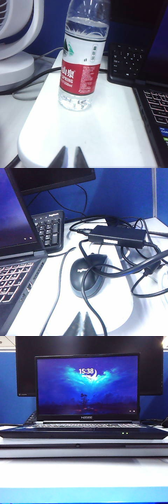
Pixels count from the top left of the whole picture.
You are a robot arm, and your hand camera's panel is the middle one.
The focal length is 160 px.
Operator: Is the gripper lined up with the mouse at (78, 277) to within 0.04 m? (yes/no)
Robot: No
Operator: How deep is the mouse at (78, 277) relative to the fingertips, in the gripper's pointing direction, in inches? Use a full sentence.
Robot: Counting only the direction the gripper points, the mouse at (78, 277) is ahead of the jaw tips by 5.2 in.
